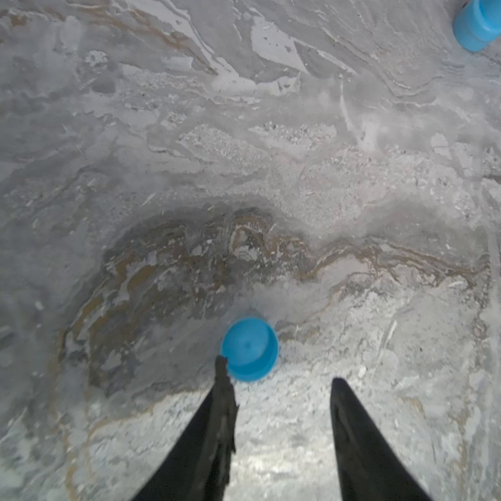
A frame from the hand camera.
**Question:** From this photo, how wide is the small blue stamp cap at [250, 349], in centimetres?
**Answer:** 2.4 centimetres

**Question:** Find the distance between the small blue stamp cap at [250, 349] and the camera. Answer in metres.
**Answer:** 0.129 metres

